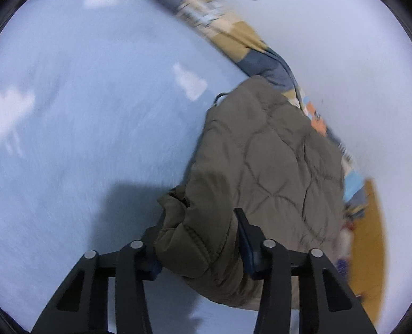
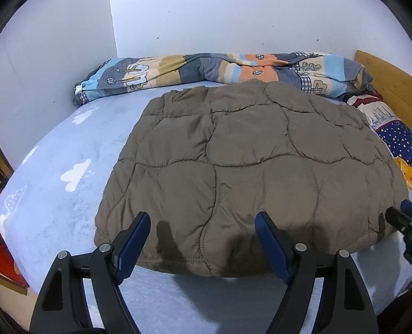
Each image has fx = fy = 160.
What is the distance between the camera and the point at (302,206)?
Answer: That's 12.1 centimeters.
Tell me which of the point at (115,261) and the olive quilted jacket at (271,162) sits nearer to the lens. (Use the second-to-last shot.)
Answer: The point at (115,261) is closer.
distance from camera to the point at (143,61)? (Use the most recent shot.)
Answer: About 72.8 centimeters.
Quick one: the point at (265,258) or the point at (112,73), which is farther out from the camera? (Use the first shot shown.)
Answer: The point at (112,73) sits farther back.
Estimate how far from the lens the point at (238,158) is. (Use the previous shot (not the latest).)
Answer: Roughly 15.0 centimeters from the viewpoint.
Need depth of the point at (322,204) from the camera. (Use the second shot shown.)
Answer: Its depth is about 11.9 centimeters.
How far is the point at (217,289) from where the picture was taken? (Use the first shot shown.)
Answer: Depth: 8.4 centimeters.
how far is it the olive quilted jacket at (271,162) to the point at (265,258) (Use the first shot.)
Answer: Best guess: 12.1 centimeters.
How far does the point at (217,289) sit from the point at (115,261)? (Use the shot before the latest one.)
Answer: That's roughly 6.5 centimeters.
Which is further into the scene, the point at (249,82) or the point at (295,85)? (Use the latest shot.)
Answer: Looks like the point at (295,85).
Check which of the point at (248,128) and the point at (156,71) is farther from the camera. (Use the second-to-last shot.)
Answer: The point at (156,71) sits farther back.
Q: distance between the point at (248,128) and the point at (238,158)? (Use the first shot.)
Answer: Close to 4.4 centimeters.
